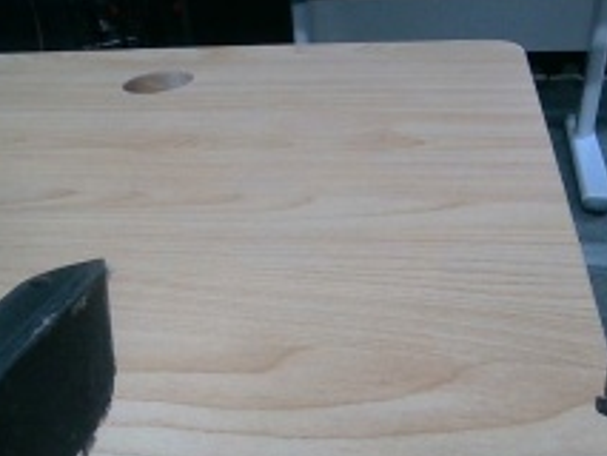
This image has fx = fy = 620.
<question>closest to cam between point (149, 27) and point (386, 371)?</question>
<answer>point (386, 371)</answer>
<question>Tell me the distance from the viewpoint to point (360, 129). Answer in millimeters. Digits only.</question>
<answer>341</answer>
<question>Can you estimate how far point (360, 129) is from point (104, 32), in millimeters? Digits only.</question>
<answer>1712</answer>
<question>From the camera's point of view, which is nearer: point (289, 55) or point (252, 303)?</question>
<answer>point (252, 303)</answer>
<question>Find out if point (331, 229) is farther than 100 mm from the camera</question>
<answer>Yes</answer>
